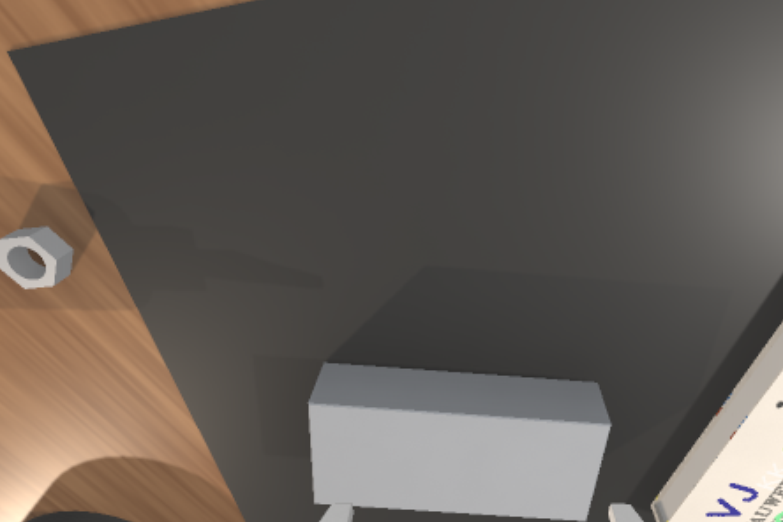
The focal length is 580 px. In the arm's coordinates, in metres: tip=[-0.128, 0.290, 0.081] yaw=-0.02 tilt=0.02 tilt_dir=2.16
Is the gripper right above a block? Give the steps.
Block: pixel (455, 441)
Going straight down, the gripper lands at: (477, 320)
Error right in the image: about -0.008 m
Error up in the image: about -0.036 m
Image right, in the arm's axes = (cos(yaw), sin(yaw)) = (cos(-0.02), sin(-0.02)) = (1.000, -0.020)
Image up, in the arm's axes = (-sin(yaw), cos(yaw)) = (0.020, 1.000)
Move = error right * image right + error up * image up = -0.008 * (1.000, -0.020) + (-0.036) * (0.020, 1.000) = (-0.009, -0.036) m
New position = tip + move = (-0.128, 0.290) + (-0.009, -0.036) = (-0.137, 0.254) m
Distance to move = sqrt((-0.009)^2 + (-0.036)^2) = 0.037 m
Lined up (within 0.02 m)? 0.037 >= 0.02, so no
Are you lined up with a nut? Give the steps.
Nut: pixel (27, 265)
Going straight down, the gripper lands at: (477, 320)
Error right in the image: about -0.165 m
Error up in the image: about 0.023 m
Image right, in the arm's axes = (cos(yaw), sin(yaw)) = (cos(-0.02), sin(-0.02)) = (1.000, -0.020)
Image up, in the arm's axes = (-sin(yaw), cos(yaw)) = (0.020, 1.000)
Move = error right * image right + error up * image up = -0.165 * (1.000, -0.020) + 0.023 * (0.020, 1.000) = (-0.165, 0.026) m
New position = tip + move = (-0.128, 0.290) + (-0.165, 0.026) = (-0.293, 0.316) m
Distance to move = sqrt((-0.165)^2 + 0.026^2) = 0.167 m
Lined up (within 0.02 m)? 0.167 >= 0.02, so no
